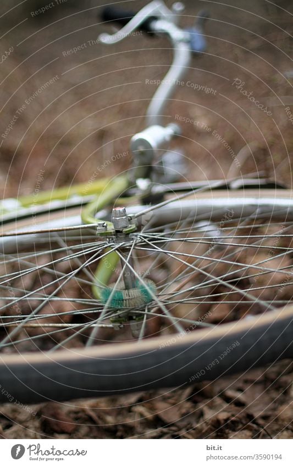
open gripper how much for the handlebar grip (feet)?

0.1

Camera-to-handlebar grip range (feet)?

4.5

